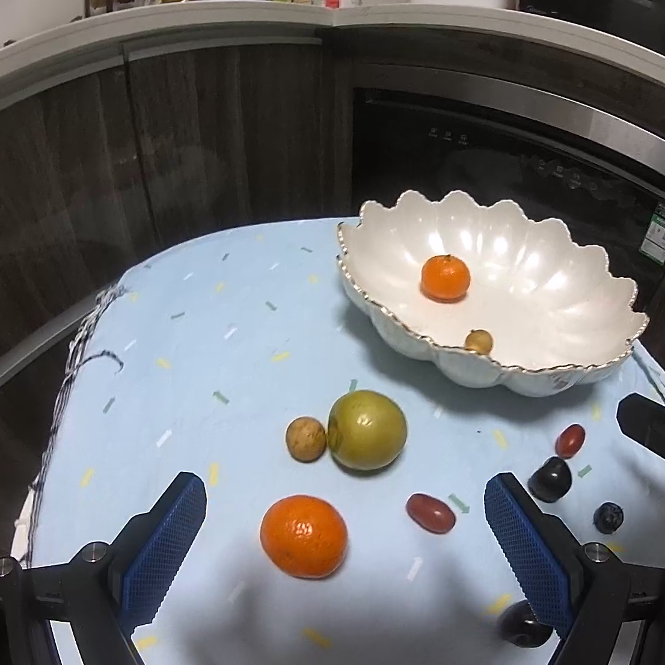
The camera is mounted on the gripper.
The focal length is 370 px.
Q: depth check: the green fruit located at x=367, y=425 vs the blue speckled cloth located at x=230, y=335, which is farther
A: The blue speckled cloth.
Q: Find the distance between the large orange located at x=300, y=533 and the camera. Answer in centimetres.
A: 16.0 centimetres.
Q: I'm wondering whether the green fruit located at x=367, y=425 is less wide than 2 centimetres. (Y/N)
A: N.
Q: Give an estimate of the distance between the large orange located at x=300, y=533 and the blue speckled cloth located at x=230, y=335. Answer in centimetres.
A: 19.6 centimetres.
